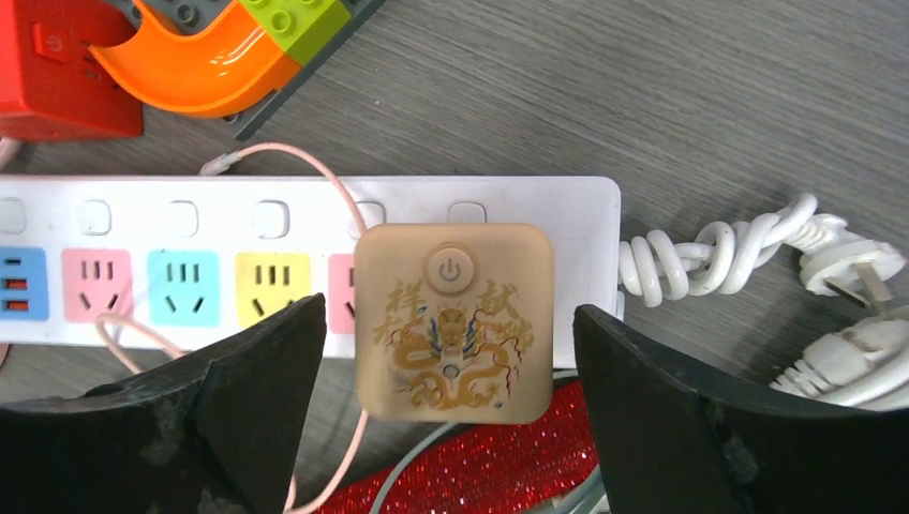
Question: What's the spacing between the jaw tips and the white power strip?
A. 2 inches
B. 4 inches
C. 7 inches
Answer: C

